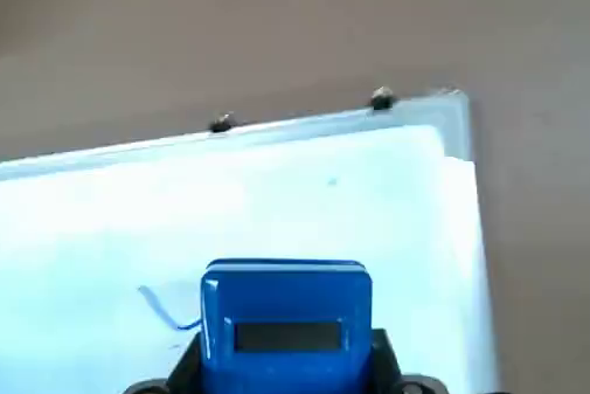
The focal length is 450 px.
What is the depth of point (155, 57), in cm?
35.8
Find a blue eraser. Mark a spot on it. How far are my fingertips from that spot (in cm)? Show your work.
Where the fingertips would meet: pixel (294, 345), depth ≈ 15.6 cm
Blue eraser: pixel (285, 324), depth ≈ 13.0 cm
Forward = object depth − fingertip depth = 13.0 − 15.6 = -2.6 cm
Right of the fingertips ≈ -0.1 cm
Down from the fingertips ≈ -1.5 cm
Distance = √(forward² + right² + down²) = √((-2.6)² + (-0.1)² + (-1.5)²) = 3.0 cm
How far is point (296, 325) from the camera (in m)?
0.13
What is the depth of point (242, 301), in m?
0.13
